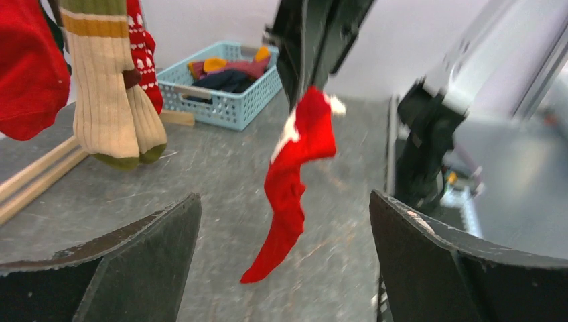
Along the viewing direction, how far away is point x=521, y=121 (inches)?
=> 26.3 inches
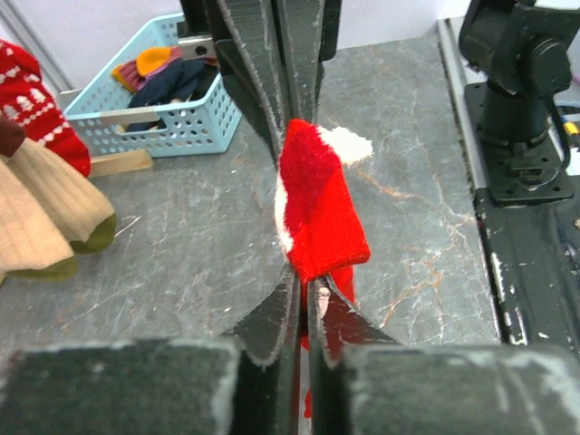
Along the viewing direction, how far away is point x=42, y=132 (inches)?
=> 15.8 inches
